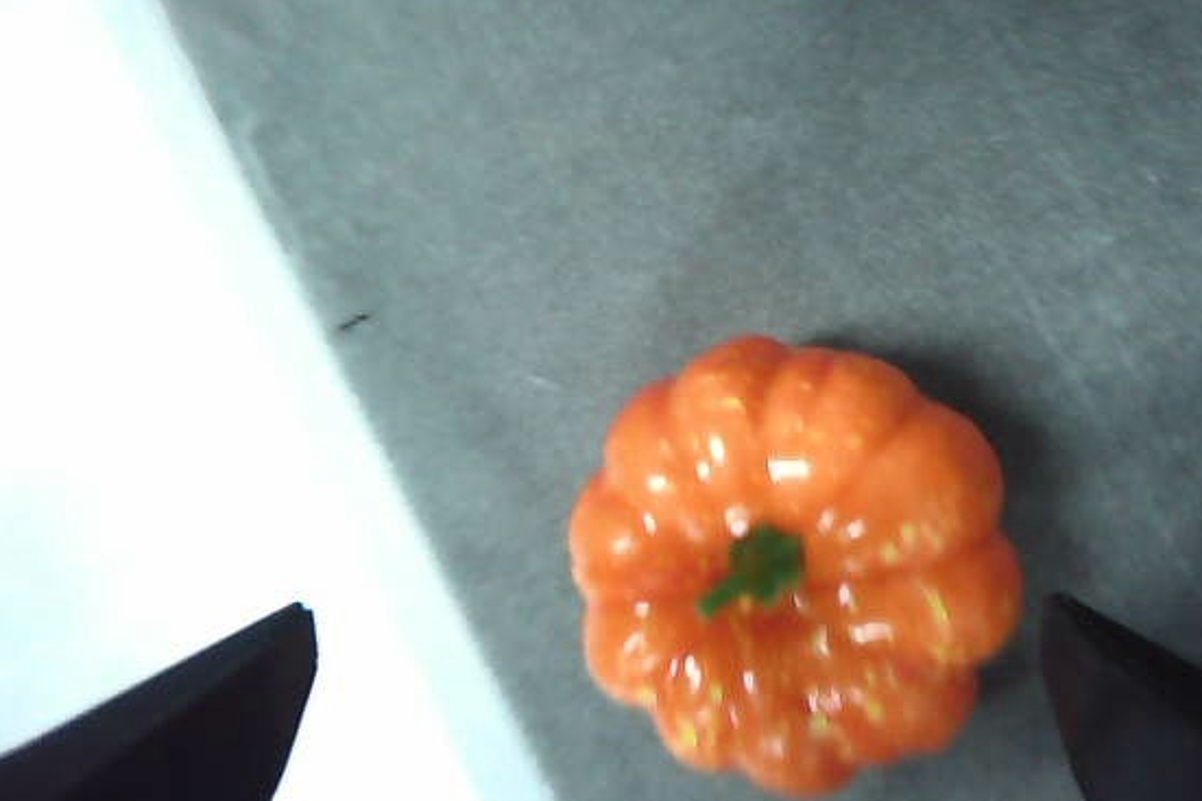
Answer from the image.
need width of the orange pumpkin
~7.4 cm.
